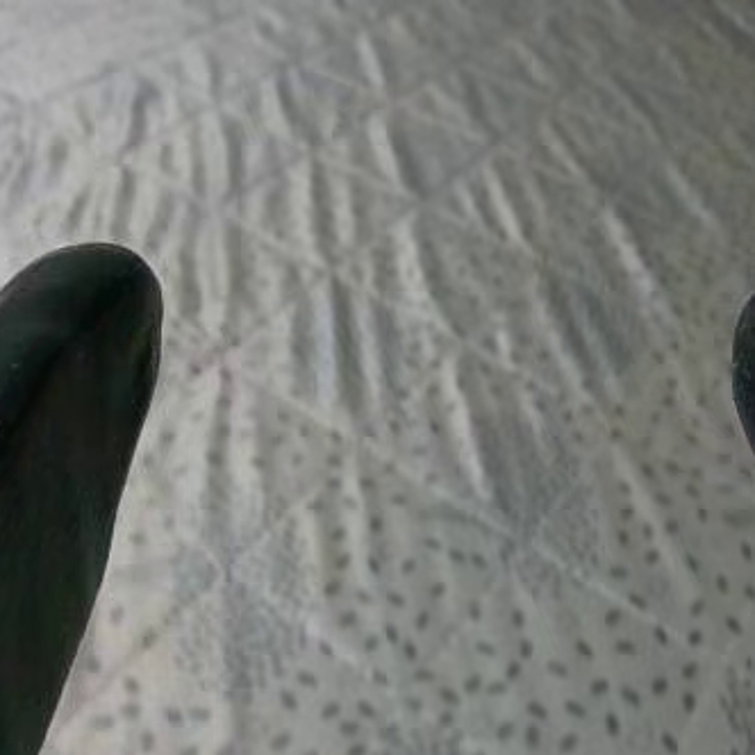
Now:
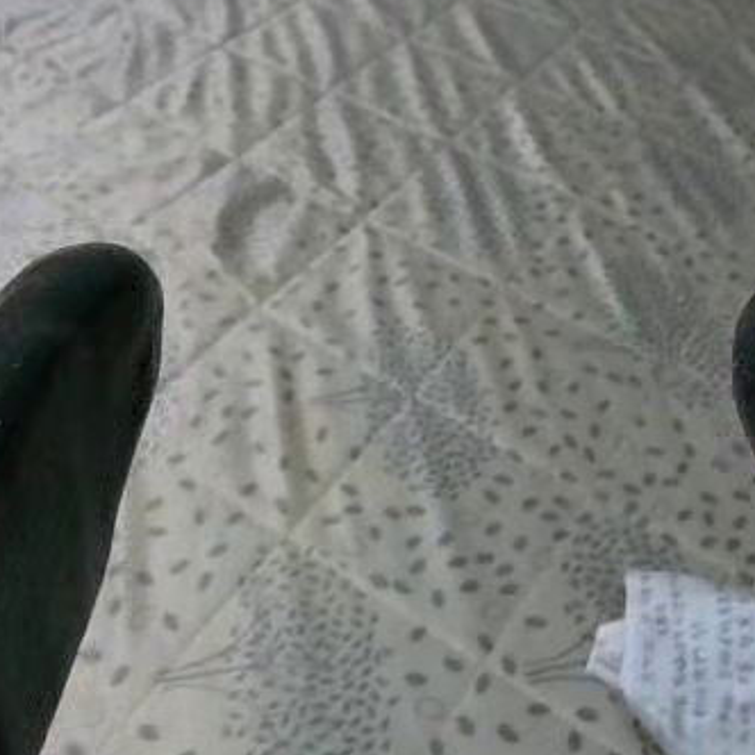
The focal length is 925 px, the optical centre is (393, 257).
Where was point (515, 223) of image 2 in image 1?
[383, 368]
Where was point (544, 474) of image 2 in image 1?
[354, 671]
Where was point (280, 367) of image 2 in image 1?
hidden
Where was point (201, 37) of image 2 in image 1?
[97, 148]
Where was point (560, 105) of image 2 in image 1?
[459, 231]
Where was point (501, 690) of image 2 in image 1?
out of view
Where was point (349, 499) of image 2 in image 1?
[129, 694]
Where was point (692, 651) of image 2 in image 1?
out of view
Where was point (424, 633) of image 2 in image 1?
out of view
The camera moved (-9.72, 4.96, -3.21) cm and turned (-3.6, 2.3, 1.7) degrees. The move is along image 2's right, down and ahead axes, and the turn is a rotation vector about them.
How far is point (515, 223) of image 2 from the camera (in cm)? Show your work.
In image 1: (383, 368)
Lens distortion: small
Without the rotation = (383, 368) rotated by (3.6, -2.3, -1.7) degrees = (348, 310)
Shift in x = 348 - 515 = -167 px
Pixels from centre = 348 - 393 = -45 px
Depth = (focal length * move right - pixels from centre * move ahead) / shift = (925 * (-9.72) - (-45) * (-3.21)) / (-167) = (-8991 - 144.45) / (-167) = -9135.45 / (-167) = 54.7 cm
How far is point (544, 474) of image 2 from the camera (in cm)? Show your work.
In image 1: (354, 671)
Lens distortion: small
Without the rotation = (354, 671) rotated by (3.6, -2.3, -1.7) degrees = (329, 605)
Shift in x = 329 - 544 = -215 px
Pixels from centre = 329 - 393 = -64 px
Depth = (focal length * move right - pixels from centre * move ahead) / shift = (925 * (-9.72) - (-64) * (-3.21)) / (-215) = (-8991 - 205.44) / (-215) = -9196.44 / (-215) = 42.8 cm
